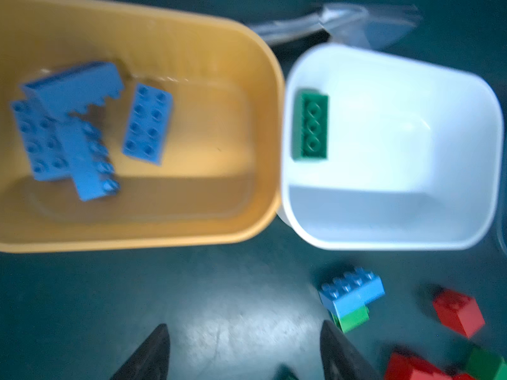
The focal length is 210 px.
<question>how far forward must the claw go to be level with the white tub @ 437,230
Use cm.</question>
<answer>Around 15.2 centimeters</answer>
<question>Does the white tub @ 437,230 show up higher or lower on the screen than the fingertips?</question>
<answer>Higher</answer>
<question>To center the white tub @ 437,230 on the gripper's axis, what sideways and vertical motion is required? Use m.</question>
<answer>Right by 0.234 meters and down by 0.050 meters</answer>
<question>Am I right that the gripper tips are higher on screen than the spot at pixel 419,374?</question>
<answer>Yes</answer>
